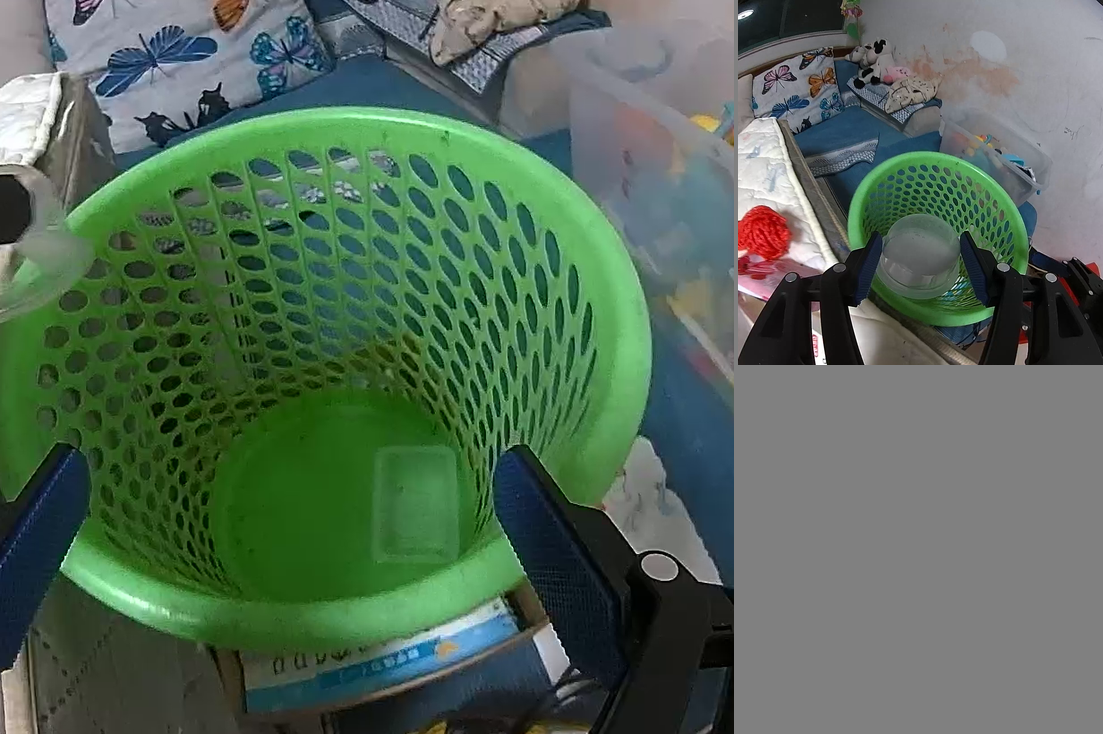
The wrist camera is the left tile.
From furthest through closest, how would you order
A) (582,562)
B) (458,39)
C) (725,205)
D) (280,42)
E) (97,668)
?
(280,42) → (458,39) → (725,205) → (97,668) → (582,562)

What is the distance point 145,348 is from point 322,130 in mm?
160

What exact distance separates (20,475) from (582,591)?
169mm

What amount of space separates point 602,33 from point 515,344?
47.6cm

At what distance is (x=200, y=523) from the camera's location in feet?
1.129

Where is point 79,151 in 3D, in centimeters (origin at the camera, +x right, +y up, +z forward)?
(-22.1, 16.5, 36.3)

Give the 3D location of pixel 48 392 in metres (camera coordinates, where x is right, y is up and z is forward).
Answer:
(-0.134, -0.014, 0.207)

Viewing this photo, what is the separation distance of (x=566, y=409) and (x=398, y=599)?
4.86 inches

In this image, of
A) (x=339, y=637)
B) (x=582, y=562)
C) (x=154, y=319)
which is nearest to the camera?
(x=582, y=562)

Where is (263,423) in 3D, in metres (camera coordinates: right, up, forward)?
(-0.078, -0.044, 0.421)

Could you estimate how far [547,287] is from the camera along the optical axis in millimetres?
254

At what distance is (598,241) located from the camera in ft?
0.689

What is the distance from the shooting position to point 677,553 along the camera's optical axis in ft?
1.274

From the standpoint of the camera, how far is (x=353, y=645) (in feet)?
0.423

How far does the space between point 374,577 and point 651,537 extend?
24.1 cm

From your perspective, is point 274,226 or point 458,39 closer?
point 274,226

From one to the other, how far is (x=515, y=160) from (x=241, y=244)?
16.8 cm

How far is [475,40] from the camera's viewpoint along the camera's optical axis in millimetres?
734

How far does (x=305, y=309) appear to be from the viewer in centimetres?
37.5

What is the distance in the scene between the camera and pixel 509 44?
708 millimetres

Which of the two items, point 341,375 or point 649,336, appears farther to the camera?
point 341,375

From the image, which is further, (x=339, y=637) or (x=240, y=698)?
(x=240, y=698)

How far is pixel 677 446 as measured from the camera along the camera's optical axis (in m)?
0.448
